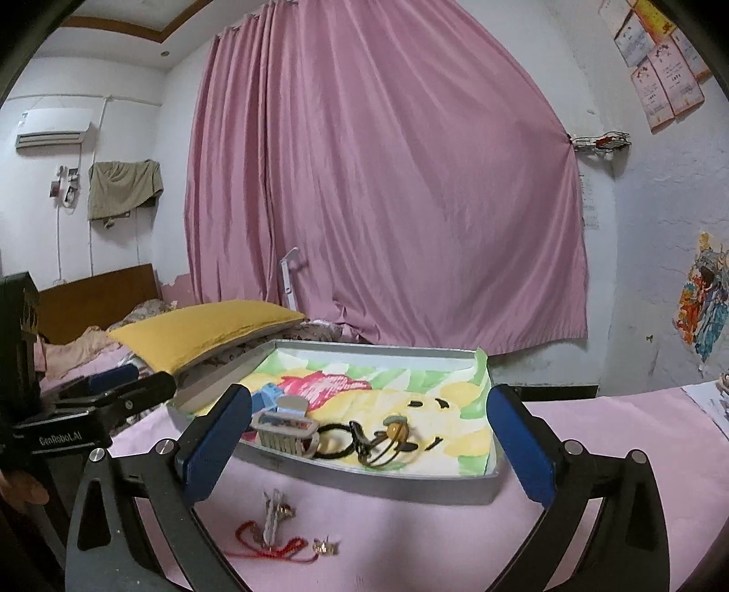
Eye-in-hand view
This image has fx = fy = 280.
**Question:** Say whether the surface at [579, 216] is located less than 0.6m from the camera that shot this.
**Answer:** No.

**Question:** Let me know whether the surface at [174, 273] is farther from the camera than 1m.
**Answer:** Yes.

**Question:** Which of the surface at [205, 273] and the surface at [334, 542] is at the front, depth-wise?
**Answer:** The surface at [334, 542].

